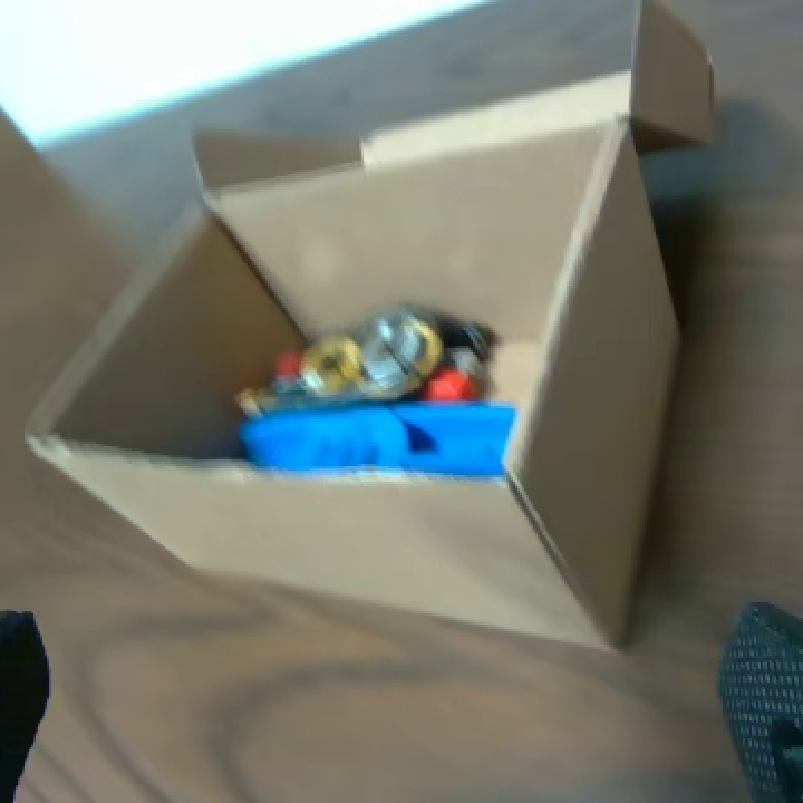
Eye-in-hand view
* **gripper approach offset of the box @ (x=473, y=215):** 203 mm
* **claw alignment to the box:** right 36 mm, up 21 mm
